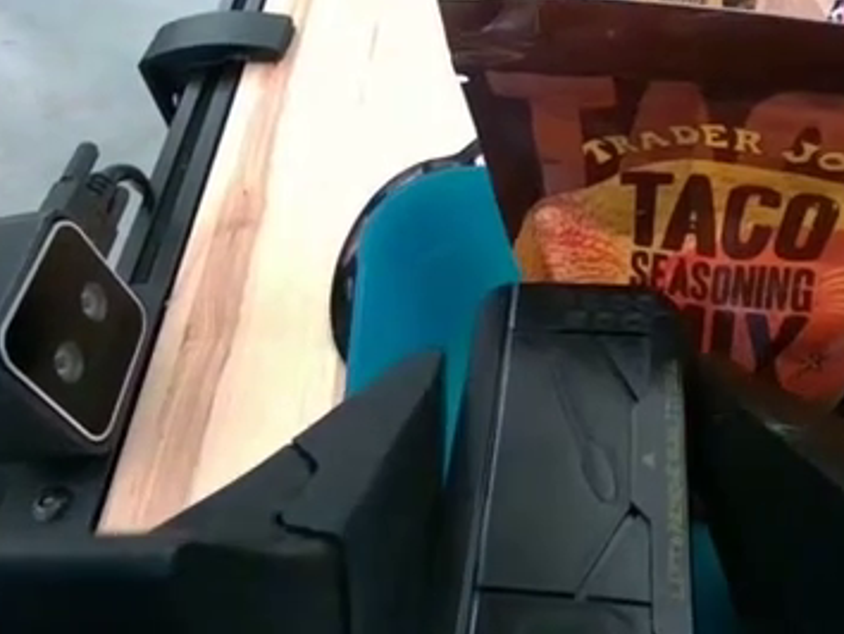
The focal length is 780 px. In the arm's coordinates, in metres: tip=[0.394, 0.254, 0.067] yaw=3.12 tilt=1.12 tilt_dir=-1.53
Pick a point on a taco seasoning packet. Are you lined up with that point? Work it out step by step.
Taco seasoning packet: pixel (776, 213)
Going straight down, the gripper lands at: (573, 381)
Offset right in the image ≈ 0.033 m
Offset up in the image ≈ 0.022 m
Image right, in the arm's axes = (cos(yaw), sin(yaw)) = (cos(3.12), sin(3.12)) = (-1.000, 0.022)
Image up, in the arm's axes = (-sin(yaw), cos(yaw)) = (-0.022, -1.000)
Move = offset right × image right + offset up × image up = 0.033 × (-1.000, 0.022) + 0.022 × (-0.022, -1.000) = (-0.033, -0.021) m
Goal = tip + move = (0.394, 0.254) + (-0.033, -0.021) = (0.361, 0.233) m
Distance to move = √((-0.033)² + (-0.021)²) = 0.039 m
Lined up (within 0.02 m)? 0.039 ≥ 0.02, so no
